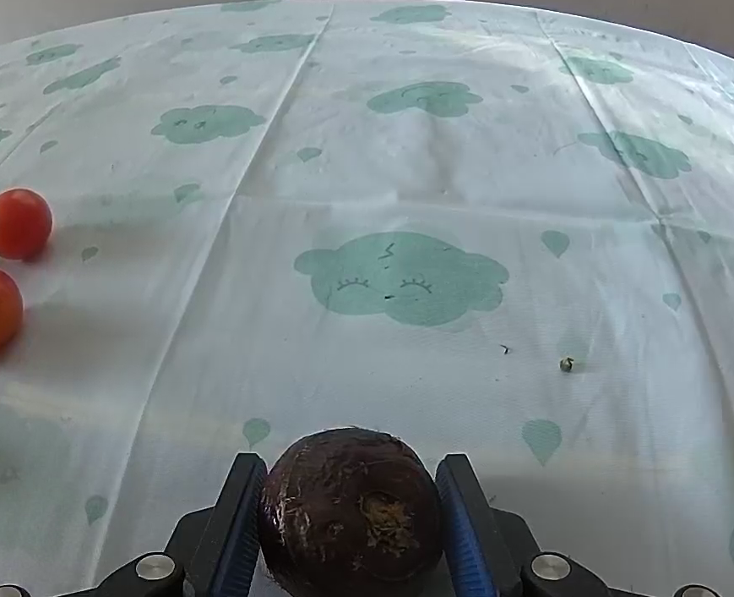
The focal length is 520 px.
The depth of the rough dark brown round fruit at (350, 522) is 3.6 inches.
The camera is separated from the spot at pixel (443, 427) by 5.4 inches.
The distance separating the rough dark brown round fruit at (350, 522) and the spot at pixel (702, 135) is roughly 12.5 inches.
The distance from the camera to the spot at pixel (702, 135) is 10.6 inches.
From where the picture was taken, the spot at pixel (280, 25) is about 15.0 inches away.
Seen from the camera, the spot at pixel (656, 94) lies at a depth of 12.1 inches.
